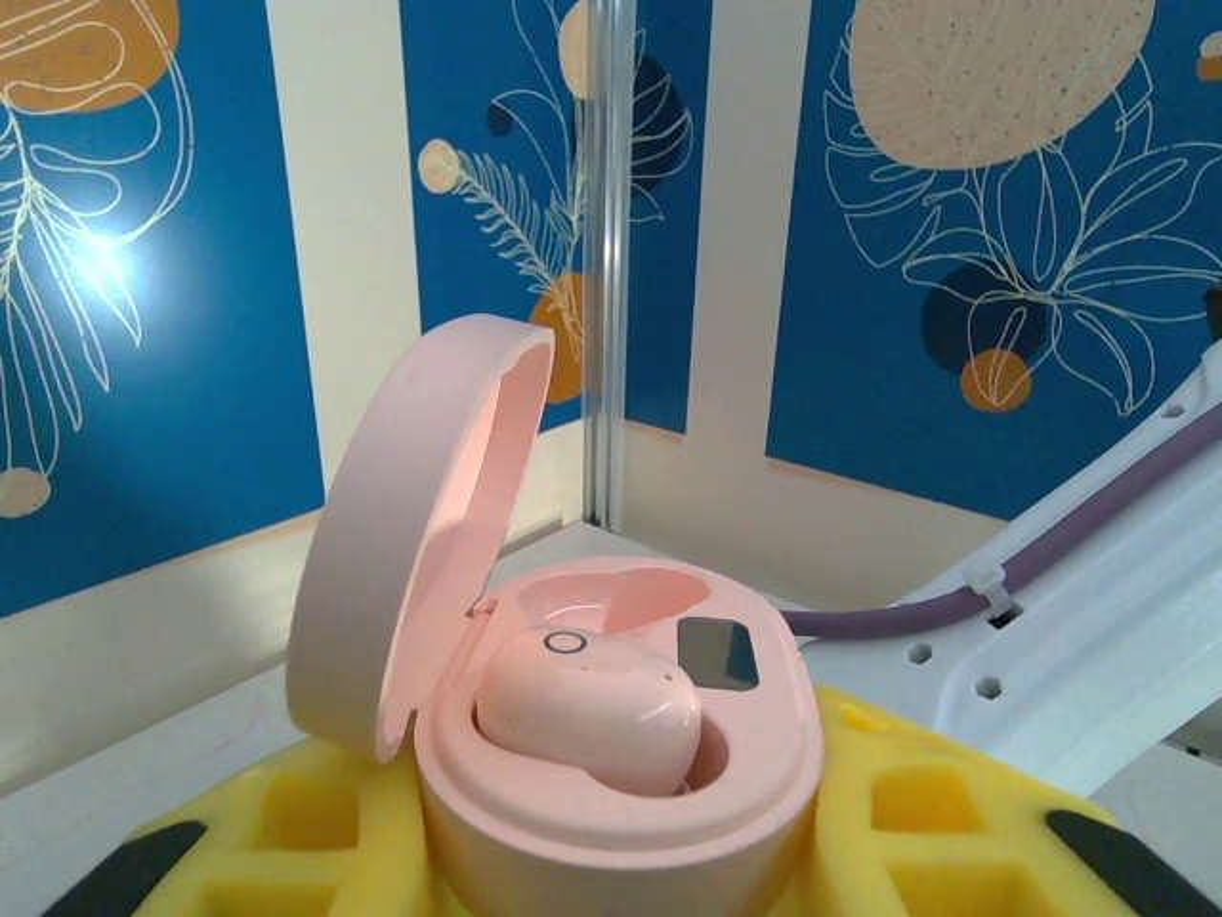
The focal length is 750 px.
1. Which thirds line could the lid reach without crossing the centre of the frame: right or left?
Left
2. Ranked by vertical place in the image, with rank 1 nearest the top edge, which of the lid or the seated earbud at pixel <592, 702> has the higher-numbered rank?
The seated earbud
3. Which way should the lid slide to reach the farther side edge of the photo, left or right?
Right
